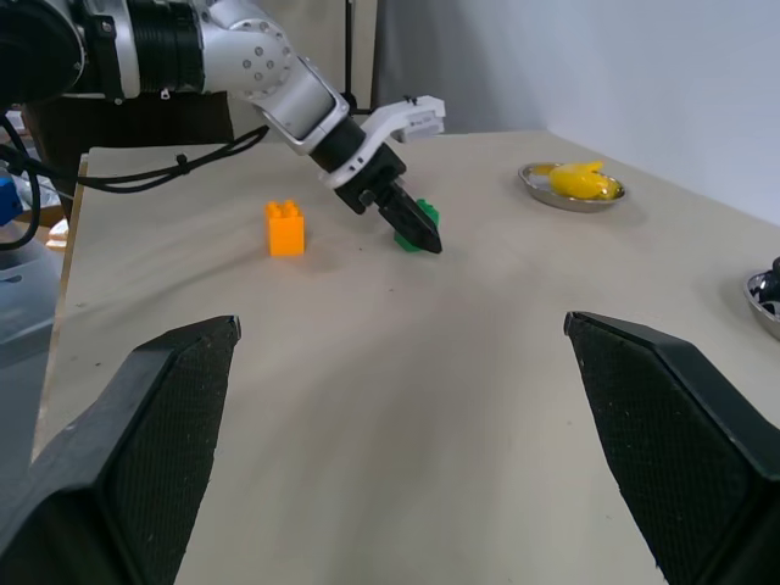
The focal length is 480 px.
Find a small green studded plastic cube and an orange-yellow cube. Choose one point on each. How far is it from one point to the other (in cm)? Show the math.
Small green studded plastic cube: pixel (429, 210), depth ≈ 45.1 cm
Orange-yellow cube: pixel (283, 218), depth ≈ 41.7 cm
Offset across the image ≈ 13.0 cm
Depth offset = 45.1 − 41.7 = 3.4 cm
Straight-line distance = √(offset across the image² + depth offset²) = √(13.0² + 3.4²) = 13.4 cm
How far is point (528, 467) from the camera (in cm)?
25.6
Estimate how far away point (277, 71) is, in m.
0.35
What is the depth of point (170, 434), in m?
0.07
